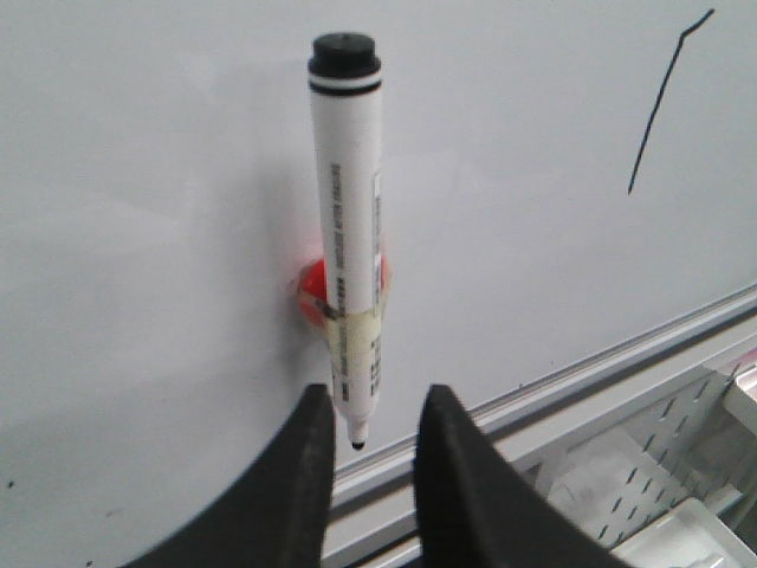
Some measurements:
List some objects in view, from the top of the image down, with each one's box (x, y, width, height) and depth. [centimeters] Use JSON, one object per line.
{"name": "whiteboard", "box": [0, 0, 757, 568], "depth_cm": 21.4}
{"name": "white marker", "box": [309, 33, 73, 417], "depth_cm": 12.1}

